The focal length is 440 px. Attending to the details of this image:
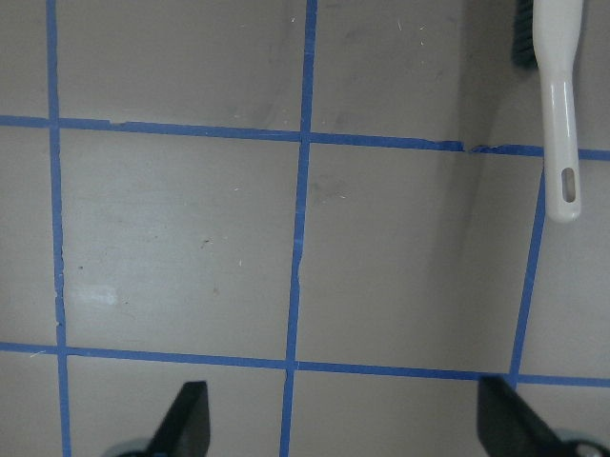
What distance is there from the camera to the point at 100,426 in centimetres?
48.9

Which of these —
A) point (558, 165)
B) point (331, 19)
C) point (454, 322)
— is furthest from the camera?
point (454, 322)

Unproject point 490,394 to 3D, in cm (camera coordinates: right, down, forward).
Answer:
(5.6, 5.1, 13.5)

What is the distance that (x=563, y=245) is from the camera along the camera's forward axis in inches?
17.47

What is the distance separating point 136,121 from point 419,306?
33.7cm

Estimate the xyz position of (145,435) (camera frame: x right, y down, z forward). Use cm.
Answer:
(-17.9, 22.9, 49.1)

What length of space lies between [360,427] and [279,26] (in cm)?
42.1

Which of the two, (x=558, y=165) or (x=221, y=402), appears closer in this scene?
(x=558, y=165)

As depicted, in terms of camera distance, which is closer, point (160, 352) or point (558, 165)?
point (558, 165)

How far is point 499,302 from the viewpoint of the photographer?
45.6 centimetres

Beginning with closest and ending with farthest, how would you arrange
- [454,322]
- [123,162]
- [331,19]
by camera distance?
[331,19]
[123,162]
[454,322]

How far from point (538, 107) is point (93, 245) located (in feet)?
1.50

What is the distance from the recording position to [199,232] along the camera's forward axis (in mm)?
445

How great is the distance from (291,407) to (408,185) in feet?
0.89

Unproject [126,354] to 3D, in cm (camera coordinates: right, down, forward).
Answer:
(-19.2, 13.3, 47.2)

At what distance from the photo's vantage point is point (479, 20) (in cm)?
40.4

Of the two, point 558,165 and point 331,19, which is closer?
point 558,165

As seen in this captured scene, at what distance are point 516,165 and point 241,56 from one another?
0.28 m

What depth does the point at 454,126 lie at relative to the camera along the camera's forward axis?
0.42 metres

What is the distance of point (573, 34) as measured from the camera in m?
0.35

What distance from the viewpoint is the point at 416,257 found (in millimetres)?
448

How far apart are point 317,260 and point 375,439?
21.5cm

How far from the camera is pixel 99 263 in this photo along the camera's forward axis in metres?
0.45
